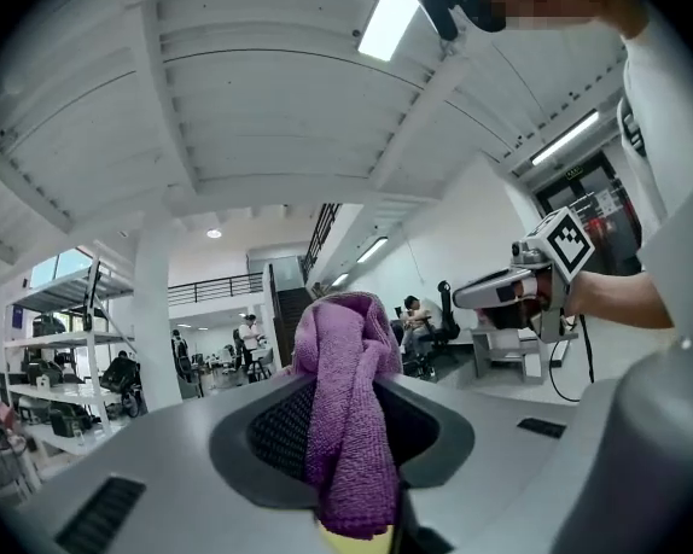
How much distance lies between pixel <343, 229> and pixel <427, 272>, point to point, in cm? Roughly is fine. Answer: 164 cm
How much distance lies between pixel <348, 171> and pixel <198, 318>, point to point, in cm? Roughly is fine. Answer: 708 cm
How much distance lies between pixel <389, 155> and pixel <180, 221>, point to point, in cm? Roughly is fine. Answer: 716 cm
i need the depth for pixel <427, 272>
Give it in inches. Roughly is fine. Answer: 120 in
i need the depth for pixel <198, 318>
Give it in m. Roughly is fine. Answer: 5.49 m
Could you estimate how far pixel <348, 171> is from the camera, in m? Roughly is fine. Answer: 1.90 m
